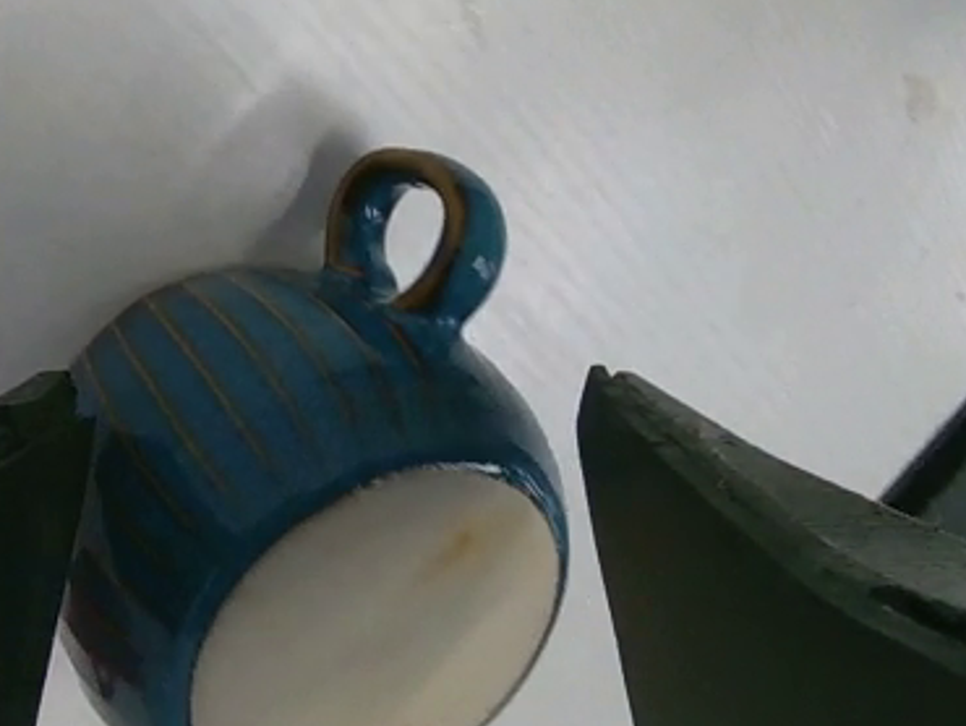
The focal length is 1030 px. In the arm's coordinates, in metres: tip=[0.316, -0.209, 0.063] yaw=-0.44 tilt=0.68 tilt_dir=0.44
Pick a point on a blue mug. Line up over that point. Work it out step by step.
Blue mug: pixel (319, 575)
Where the gripper would land: (335, 394)
Gap right in the image ≈ -0.010 m
Gap up in the image ≈ -0.019 m
Image right, in the arm's axes = (cos(yaw), sin(yaw)) = (cos(-0.44), sin(-0.44)) = (0.905, -0.426)
Image up, in the arm's axes = (-sin(yaw), cos(yaw)) = (0.426, 0.905)
Move = gap right · image right + gap up · image up = -0.010 · (0.905, -0.426) + (-0.019) · (0.426, 0.905) = (-0.017, -0.013) m
New position = tip + move = (0.316, -0.209) + (-0.017, -0.013) = (0.299, -0.222) m
Distance to move = √((-0.017)² + (-0.013)²) = 0.021 m
Lined up before the move (within 0.02 m)? 0.021 ≥ 0.02, so no
